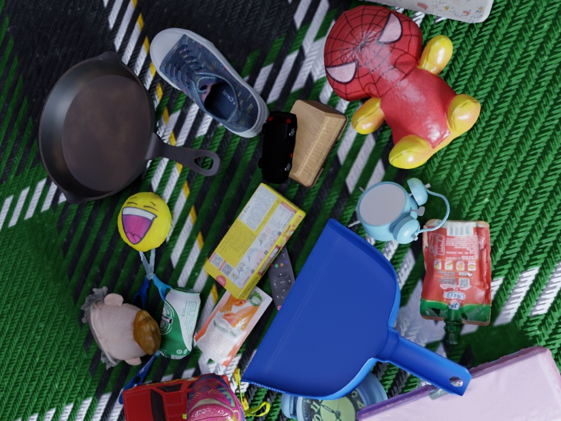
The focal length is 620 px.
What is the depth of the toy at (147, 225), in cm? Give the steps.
Edge pixels: (144, 192), (144, 252)
Real size across the view ≈ 9.3 cm
Apparent size = 252 − 192 = 60 px
Distance = focal length × real size ÷ apparent size = 620 × 9.3 ÷ 60 = 96.1 cm
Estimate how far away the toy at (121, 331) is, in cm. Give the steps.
Edge pixels: (107, 287), (107, 366)
Real size across the view ≈ 11.8 cm
Apparent size = 366 − 287 = 79 px
Distance = focal length × real size ÷ apparent size = 620 × 11.8 ÷ 79 = 92.6 cm
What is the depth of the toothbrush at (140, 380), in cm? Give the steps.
Edge pixels: (160, 353), (118, 401)
Real size across the view ≈ 10.0 cm
Apparent size = √((160 − 118)² + (401 − 353)²) = 64 px
Distance = focal length × real size ÷ apparent size = 620 × 10.0 ÷ 64 = 96.9 cm
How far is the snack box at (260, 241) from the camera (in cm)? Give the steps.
Edge pixels: (285, 197), (223, 287)
Real size across the view ≈ 15.2 cm
Apparent size = √((285 − 223)² + (287 − 197)²) = 109 px
Distance = focal length × real size ÷ apparent size = 620 × 15.2 ÷ 109 = 86.5 cm
